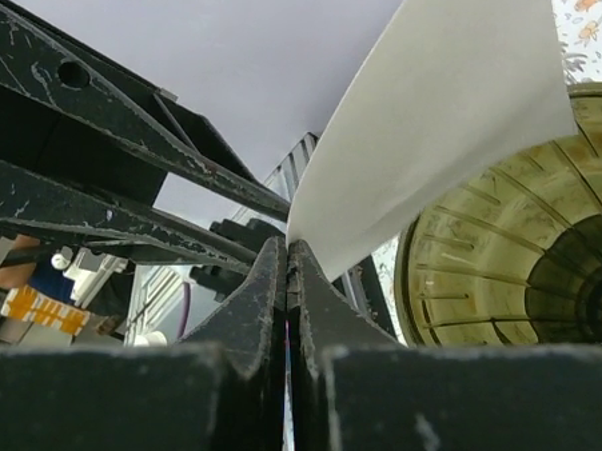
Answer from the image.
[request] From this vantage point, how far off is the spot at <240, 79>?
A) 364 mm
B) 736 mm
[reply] B)
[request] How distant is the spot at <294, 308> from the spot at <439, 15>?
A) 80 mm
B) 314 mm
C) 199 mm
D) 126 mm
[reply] A)
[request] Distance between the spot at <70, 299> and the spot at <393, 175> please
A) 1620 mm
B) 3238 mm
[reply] A)
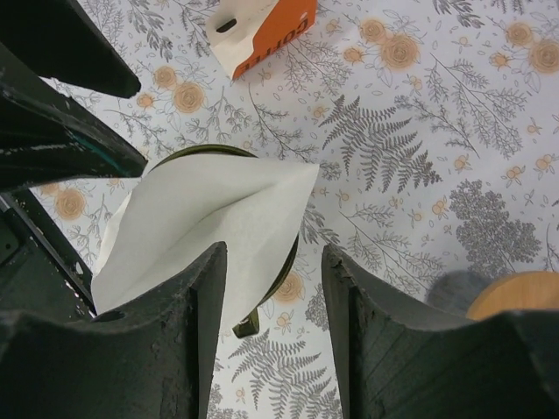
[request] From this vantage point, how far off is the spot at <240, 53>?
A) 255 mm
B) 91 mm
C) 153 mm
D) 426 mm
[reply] D)
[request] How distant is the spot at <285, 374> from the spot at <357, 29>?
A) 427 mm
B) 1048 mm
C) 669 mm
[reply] A)
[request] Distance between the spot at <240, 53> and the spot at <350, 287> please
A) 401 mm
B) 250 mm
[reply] A)
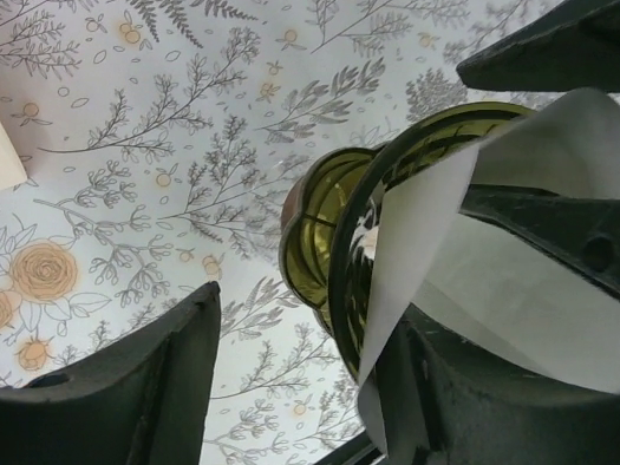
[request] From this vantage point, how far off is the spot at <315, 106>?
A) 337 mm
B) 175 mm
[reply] A)
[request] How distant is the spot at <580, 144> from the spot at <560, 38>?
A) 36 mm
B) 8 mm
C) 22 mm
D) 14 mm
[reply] A)
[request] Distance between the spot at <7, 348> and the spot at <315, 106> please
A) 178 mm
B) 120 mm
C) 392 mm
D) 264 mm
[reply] D)
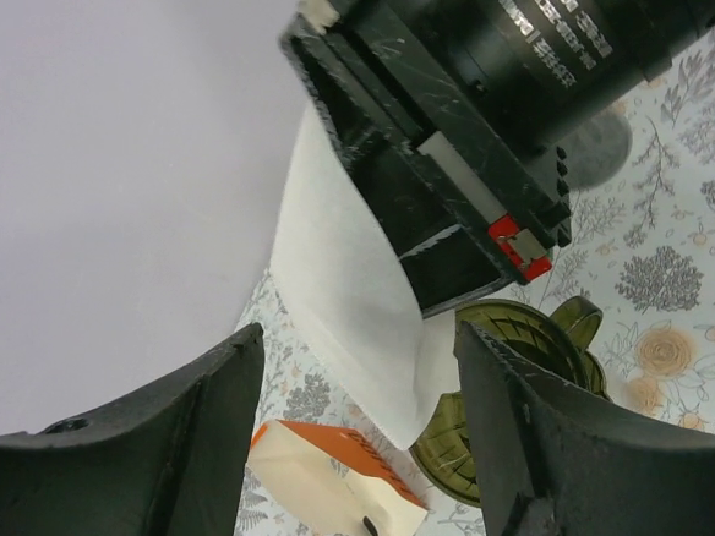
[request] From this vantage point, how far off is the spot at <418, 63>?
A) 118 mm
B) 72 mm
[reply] A)
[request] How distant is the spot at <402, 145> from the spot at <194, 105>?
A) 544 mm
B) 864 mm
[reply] A)
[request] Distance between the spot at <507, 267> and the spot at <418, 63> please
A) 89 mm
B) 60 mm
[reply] B)
